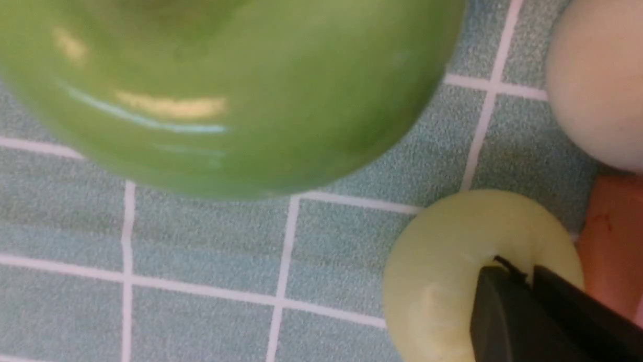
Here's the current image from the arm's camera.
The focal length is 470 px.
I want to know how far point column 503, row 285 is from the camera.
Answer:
Around 103 millimeters.
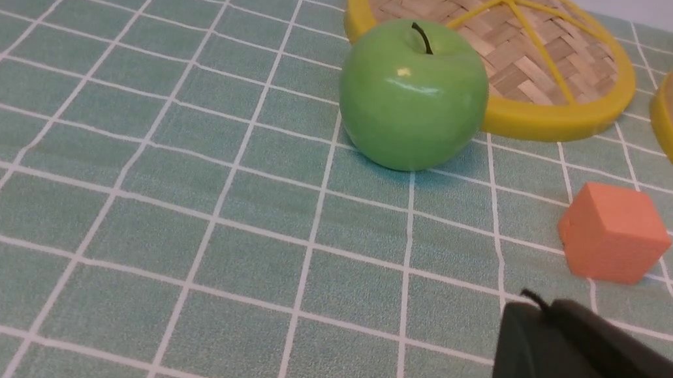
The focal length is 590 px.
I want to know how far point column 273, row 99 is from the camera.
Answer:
Around 355 millimeters.
